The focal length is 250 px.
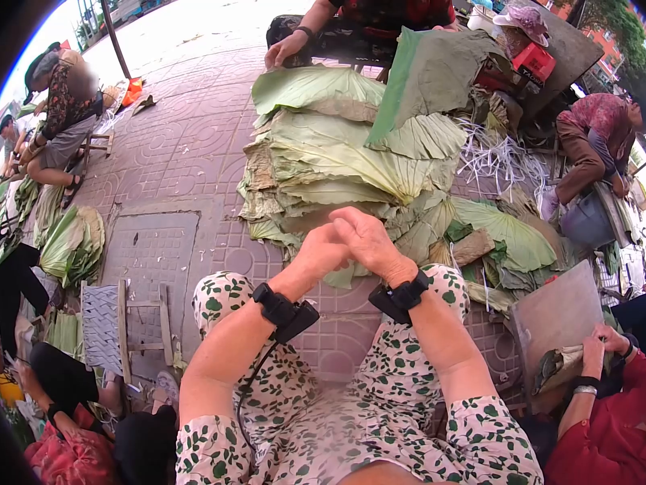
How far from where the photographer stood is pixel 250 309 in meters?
0.292

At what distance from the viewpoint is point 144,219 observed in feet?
2.748

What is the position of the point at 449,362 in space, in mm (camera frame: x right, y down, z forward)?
(176, 170, 290)

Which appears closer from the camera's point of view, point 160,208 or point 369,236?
point 369,236

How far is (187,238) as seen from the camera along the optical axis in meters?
0.802

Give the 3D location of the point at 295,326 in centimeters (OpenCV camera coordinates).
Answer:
(-4.1, 11.6, 33.5)

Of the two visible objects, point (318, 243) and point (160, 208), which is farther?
point (160, 208)

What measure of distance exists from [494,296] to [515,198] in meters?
0.592

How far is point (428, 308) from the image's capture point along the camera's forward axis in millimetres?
311

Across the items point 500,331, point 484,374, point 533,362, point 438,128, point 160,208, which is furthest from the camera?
point 160,208

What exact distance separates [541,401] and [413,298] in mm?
482

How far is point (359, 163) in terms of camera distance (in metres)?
0.490

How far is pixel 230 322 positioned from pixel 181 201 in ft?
2.554

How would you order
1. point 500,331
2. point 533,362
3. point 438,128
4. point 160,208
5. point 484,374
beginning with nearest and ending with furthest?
1. point 484,374
2. point 533,362
3. point 438,128
4. point 500,331
5. point 160,208

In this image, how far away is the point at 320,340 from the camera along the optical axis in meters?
0.695

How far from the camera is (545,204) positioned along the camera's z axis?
35.91 inches

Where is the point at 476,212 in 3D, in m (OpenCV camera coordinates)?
(0.638, -0.135, 0.895)

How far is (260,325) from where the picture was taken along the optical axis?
0.953ft

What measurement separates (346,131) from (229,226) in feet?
1.700

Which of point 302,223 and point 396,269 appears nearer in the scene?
point 396,269

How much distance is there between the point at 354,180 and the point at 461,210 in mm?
637

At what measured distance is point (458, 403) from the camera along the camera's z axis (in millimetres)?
228

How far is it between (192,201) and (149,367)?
0.636 metres
